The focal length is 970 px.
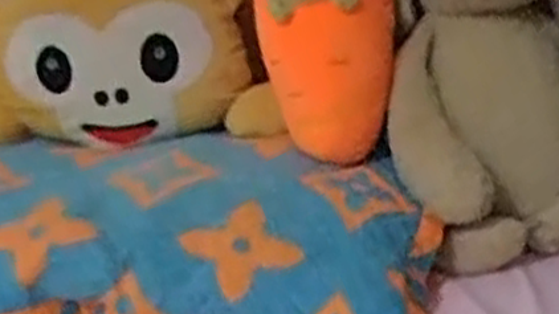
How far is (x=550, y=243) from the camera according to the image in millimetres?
1051

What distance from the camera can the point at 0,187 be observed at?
108.4cm

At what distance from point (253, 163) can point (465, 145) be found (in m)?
0.229

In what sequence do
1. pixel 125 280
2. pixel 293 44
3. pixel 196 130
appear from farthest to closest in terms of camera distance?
pixel 196 130, pixel 293 44, pixel 125 280

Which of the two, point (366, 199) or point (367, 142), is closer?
point (366, 199)

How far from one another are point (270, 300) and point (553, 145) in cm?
36.0

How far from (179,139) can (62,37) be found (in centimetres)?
17.2

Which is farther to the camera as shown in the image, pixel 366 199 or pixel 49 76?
pixel 49 76

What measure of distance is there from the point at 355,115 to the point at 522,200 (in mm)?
206

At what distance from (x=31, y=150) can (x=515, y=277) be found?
1.925 ft

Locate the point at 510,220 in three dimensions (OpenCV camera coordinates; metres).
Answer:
(0.248, 0.068, 1.026)

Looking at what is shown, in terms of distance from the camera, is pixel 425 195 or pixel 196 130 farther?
pixel 196 130

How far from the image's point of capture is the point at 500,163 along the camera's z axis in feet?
3.343

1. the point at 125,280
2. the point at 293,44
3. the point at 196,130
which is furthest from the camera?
the point at 196,130

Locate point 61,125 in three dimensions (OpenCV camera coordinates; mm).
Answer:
(-255, -38, 1167)

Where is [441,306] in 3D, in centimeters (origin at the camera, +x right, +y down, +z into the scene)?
(16.5, 15.2, 97.9)

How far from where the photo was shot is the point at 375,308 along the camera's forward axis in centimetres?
92.5

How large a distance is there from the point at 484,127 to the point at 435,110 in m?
0.061

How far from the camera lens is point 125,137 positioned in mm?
1143

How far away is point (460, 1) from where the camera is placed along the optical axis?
1.052m

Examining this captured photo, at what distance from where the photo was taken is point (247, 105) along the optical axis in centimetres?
112.9

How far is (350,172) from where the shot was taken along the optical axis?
1036 millimetres

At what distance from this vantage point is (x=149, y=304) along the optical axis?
94.0cm
